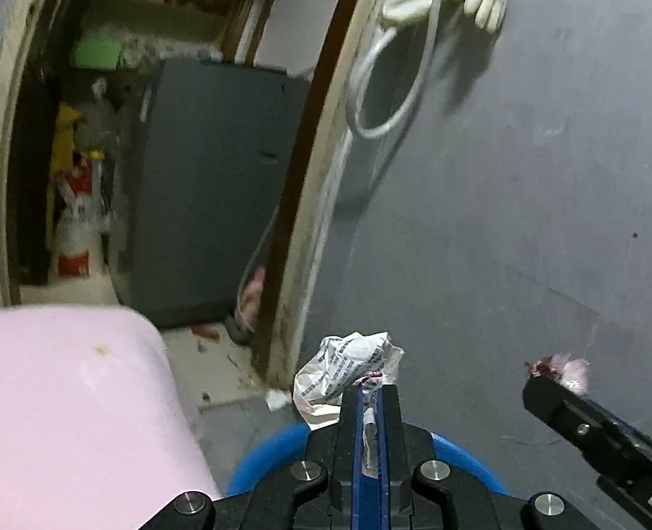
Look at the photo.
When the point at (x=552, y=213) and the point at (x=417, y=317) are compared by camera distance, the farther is the point at (x=417, y=317).
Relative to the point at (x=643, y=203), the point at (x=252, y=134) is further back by 67.8 centimeters.
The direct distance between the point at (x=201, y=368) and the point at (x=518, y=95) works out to 106.8 centimeters.
